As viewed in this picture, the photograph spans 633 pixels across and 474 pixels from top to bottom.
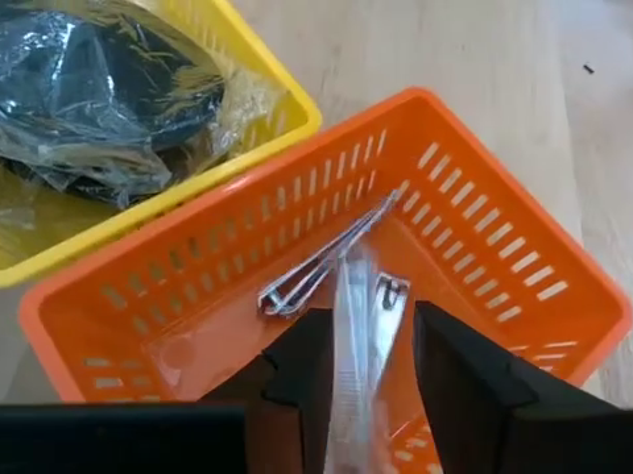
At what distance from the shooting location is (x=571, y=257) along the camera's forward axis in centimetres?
14.6

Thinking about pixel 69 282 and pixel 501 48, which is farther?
pixel 501 48

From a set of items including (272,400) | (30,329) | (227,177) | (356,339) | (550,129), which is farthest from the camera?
(550,129)

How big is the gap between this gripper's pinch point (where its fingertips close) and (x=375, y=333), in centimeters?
6.6

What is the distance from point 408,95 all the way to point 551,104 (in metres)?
0.147

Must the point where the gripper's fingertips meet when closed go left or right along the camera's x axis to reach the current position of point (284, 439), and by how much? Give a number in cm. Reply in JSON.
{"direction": "left", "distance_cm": 1.8}

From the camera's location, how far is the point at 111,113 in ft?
0.439

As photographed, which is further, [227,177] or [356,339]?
[356,339]

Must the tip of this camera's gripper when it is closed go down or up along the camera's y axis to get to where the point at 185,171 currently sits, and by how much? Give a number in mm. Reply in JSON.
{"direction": "up", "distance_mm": 42}

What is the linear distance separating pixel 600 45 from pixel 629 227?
0.487 feet

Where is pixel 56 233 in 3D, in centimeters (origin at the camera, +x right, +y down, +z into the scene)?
(-8.5, -0.1, 14.2)

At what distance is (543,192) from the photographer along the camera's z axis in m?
0.228

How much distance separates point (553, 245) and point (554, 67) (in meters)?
0.185

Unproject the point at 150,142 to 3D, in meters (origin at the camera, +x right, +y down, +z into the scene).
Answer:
(-0.051, -0.029, 0.133)

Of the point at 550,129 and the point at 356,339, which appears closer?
the point at 356,339

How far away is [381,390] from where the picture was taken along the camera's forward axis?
0.549ft

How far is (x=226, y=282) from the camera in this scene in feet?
0.559

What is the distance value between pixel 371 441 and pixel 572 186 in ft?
0.589

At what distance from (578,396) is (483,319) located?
0.438 feet

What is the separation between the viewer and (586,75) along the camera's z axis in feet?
0.907

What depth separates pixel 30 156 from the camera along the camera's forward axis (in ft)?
0.410

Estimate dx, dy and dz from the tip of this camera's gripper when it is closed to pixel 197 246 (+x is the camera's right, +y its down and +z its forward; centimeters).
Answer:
(-5.4, -1.7, 3.4)

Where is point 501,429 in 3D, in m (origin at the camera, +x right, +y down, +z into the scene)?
(0.027, 0.028, 0.060)

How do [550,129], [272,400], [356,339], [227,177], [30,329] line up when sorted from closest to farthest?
[272,400] → [30,329] → [227,177] → [356,339] → [550,129]

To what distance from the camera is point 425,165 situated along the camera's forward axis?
0.178m

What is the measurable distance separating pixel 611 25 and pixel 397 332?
0.297 meters

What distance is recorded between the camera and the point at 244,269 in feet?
0.569
